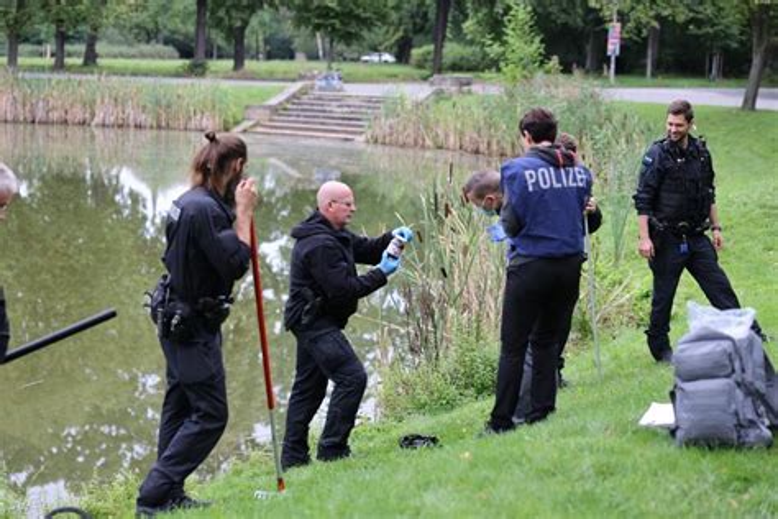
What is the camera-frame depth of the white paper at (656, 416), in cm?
543.4
